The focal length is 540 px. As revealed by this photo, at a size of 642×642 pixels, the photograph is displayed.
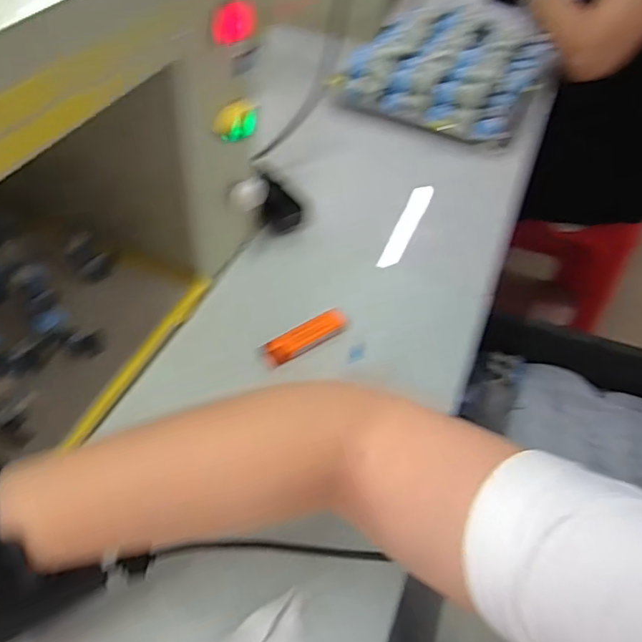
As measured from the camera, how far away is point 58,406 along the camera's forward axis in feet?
1.402

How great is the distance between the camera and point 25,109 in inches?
10.41

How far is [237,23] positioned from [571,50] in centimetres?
72.4

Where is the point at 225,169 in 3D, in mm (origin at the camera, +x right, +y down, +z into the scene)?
(-85, -134, 485)

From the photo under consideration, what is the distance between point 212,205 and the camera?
19.00 inches

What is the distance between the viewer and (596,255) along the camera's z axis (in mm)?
1137

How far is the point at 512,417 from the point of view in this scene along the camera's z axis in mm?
864

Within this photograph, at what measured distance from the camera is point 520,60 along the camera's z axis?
815mm

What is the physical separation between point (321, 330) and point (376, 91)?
40.7 centimetres

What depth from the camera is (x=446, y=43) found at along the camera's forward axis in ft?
2.571

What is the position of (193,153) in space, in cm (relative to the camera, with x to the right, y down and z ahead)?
(-10.2, -13.3, 43.4)

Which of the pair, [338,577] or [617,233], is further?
[617,233]

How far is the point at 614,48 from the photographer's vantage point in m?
0.859

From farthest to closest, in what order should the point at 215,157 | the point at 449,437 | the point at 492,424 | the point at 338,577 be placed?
the point at 492,424, the point at 215,157, the point at 338,577, the point at 449,437

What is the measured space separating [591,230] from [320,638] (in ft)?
3.388

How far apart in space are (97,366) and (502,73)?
0.660 meters

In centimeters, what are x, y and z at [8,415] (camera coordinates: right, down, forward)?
(-22.2, 6.7, 37.6)

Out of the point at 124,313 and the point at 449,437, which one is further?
the point at 124,313

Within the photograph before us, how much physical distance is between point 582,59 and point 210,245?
74.3cm

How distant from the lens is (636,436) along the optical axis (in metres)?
0.865

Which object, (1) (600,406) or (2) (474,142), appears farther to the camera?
(1) (600,406)

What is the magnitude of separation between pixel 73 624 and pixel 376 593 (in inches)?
7.40

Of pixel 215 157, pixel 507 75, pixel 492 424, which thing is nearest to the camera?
pixel 215 157
